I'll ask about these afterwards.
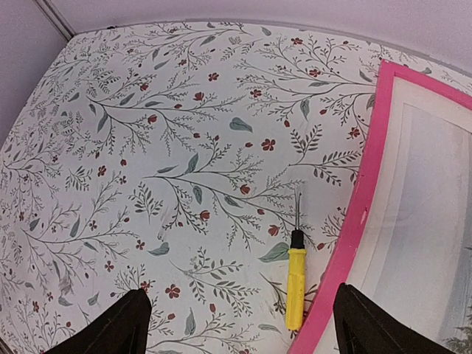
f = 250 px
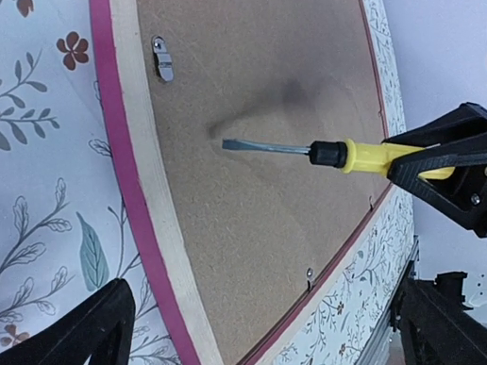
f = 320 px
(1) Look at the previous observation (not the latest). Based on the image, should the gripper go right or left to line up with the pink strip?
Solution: right
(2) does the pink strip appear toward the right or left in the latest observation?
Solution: left
